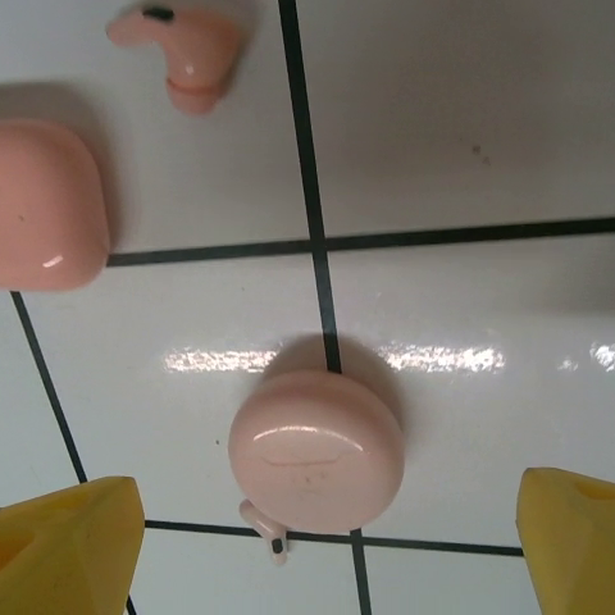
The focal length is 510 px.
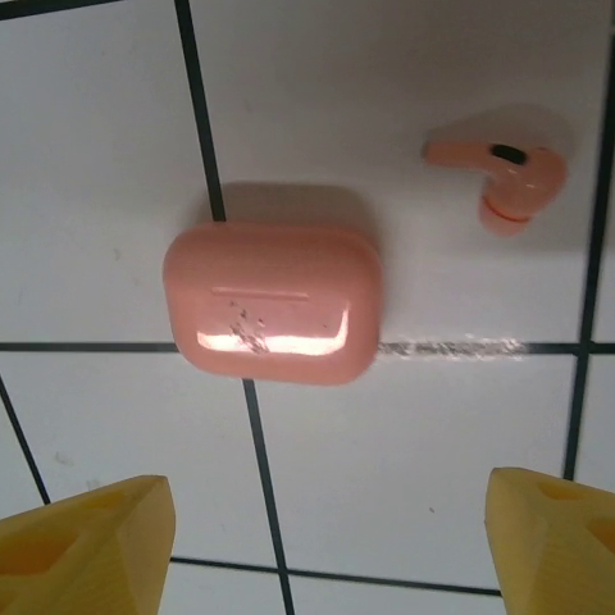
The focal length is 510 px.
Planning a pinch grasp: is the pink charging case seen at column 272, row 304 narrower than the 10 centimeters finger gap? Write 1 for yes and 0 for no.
1

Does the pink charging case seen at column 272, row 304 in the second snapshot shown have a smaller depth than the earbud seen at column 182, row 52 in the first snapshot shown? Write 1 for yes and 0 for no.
0

